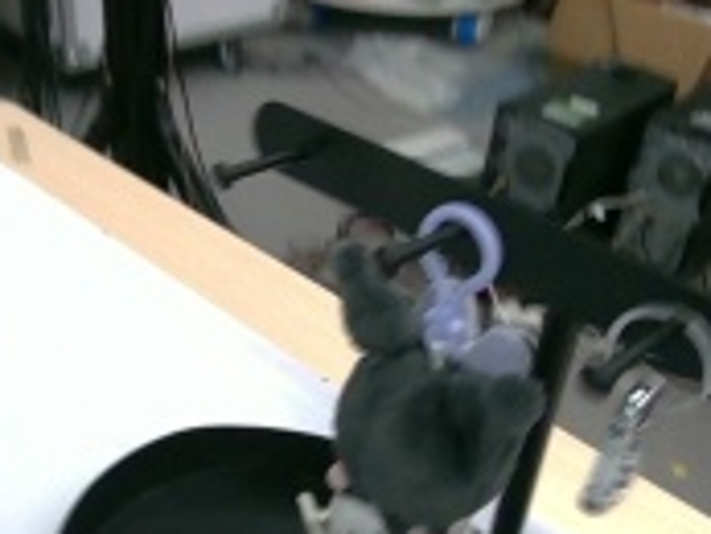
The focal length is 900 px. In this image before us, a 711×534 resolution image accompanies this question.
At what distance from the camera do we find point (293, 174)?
12.18 inches

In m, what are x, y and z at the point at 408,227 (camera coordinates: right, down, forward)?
(0.016, -0.012, 0.283)

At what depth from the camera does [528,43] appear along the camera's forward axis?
3.094 metres

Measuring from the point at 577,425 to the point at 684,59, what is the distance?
54.15 inches

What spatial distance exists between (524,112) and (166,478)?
1.325 metres

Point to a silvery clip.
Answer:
[622,429]

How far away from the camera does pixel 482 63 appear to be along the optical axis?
2.883 meters

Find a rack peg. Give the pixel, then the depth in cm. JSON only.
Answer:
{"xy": [392, 256], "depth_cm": 27.1}

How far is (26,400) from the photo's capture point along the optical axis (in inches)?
17.58

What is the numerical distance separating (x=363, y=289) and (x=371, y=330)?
0.014 meters

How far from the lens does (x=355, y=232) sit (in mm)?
1937

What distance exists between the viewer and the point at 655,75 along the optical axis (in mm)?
1826

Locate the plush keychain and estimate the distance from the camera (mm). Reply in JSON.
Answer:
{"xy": [413, 437], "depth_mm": 281}

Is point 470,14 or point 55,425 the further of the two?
point 470,14

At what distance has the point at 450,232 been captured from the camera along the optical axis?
0.264 meters

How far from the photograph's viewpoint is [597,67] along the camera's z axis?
1848mm

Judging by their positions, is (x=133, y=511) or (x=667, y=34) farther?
(x=667, y=34)

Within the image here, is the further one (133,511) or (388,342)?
(133,511)

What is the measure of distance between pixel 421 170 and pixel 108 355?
27.2 centimetres

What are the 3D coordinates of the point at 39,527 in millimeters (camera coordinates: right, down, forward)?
(-140, 115, 378)
